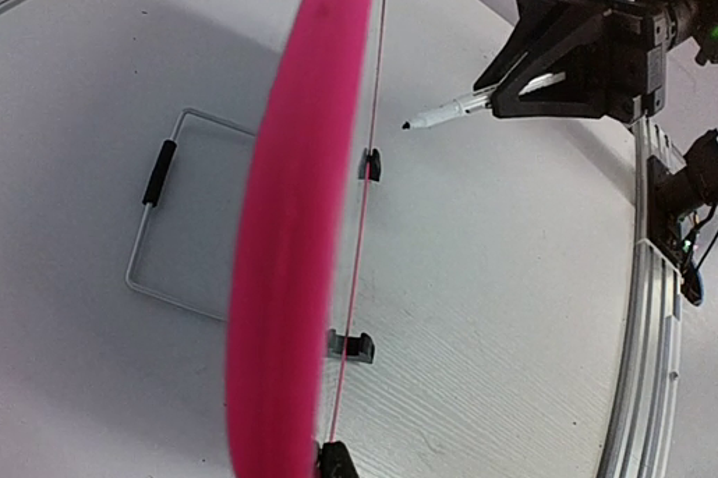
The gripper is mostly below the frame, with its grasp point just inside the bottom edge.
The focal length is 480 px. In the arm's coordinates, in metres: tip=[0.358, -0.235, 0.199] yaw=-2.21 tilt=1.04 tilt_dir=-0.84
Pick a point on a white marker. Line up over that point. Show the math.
White marker: at (476, 101)
Where the gripper would land: (205, 471)
Offset right in the picture ≈ 0.097 m
Offset up in the picture ≈ 0.164 m
Picture right, in the arm's axes = (cos(yaw), sin(yaw)) = (cos(-2.21), sin(-2.21)) = (-0.597, -0.803)
Picture up, in the arm's axes = (-sin(yaw), cos(yaw)) = (0.803, -0.597)
Move = offset right × picture right + offset up × picture up = 0.097 × (-0.597, -0.803) + 0.164 × (0.803, -0.597) = (0.074, -0.176) m
New position = tip + move = (0.358, -0.235) + (0.074, -0.176) = (0.432, -0.411) m
Distance to move = √(0.074² + (-0.176)²) = 0.191 m
Lined up already (within 0.02 m)? 0.191 ≥ 0.02, so no
